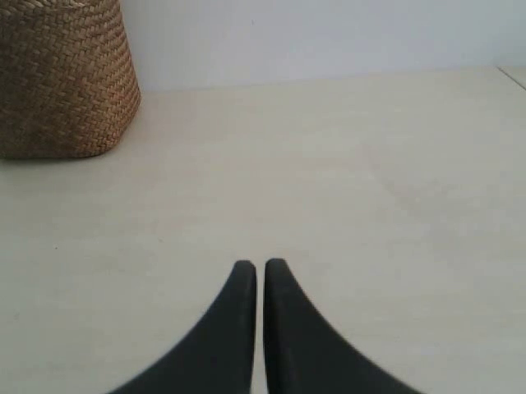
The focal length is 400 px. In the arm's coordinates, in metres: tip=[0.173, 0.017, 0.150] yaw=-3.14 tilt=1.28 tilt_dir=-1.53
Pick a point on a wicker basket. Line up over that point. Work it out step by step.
Wicker basket: at (70, 96)
Going straight down, the gripper lands: below the picture
Gap right in the picture ≈ -0.229 m
Gap up in the picture ≈ 0.357 m
Picture right, in the arm's axes = (cos(yaw), sin(yaw)) = (cos(-3.14), sin(-3.14)) = (-1.000, -0.002)
Picture up, in the arm's axes = (-sin(yaw), cos(yaw)) = (0.002, -1.000)
Move = gap right · picture right + gap up · picture up = -0.229 · (-1.000, -0.002) + 0.357 · (0.002, -1.000) = (0.230, -0.357) m
New position = tip + move = (0.173, 0.017) + (0.230, -0.357) = (0.403, -0.340) m
Distance to move = √(0.230² + (-0.357)²) = 0.425 m
Lined up before the move (within 0.02 m)? 0.425 ≥ 0.02, so no
